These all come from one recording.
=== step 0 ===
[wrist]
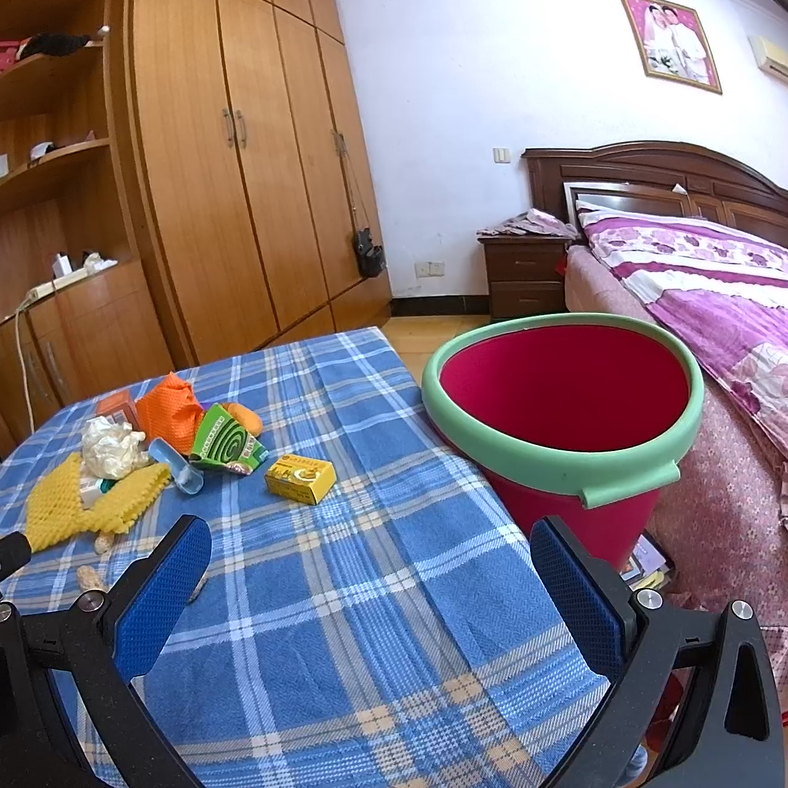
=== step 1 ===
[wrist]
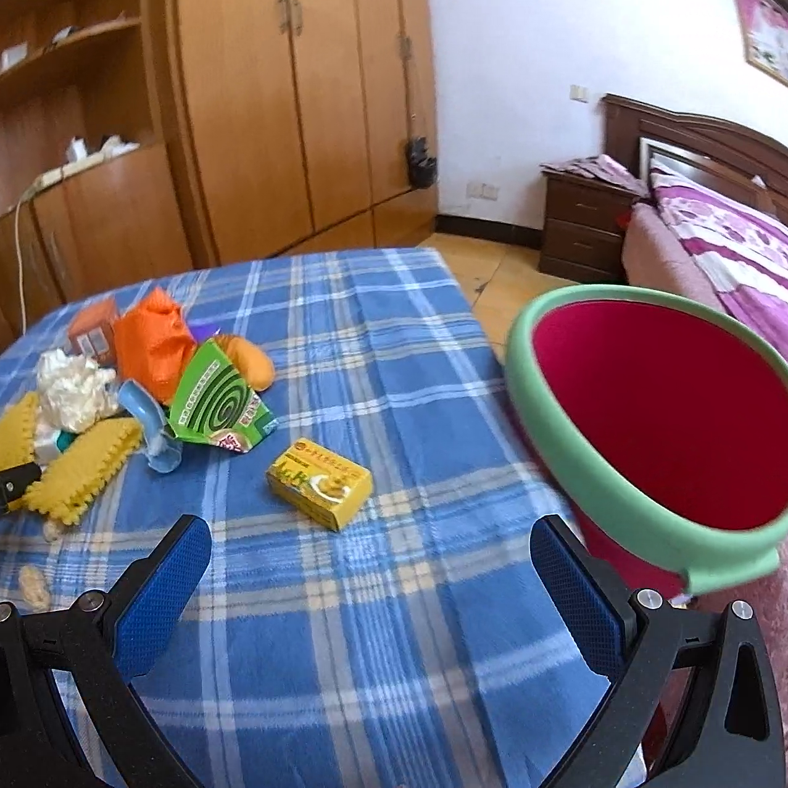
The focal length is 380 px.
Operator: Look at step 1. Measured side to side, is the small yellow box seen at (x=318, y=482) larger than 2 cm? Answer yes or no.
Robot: yes
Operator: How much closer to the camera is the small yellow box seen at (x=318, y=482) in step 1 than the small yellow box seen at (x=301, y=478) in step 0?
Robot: 8.0 cm
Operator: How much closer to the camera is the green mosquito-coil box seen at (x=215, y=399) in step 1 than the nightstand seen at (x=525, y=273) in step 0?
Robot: 148.6 cm
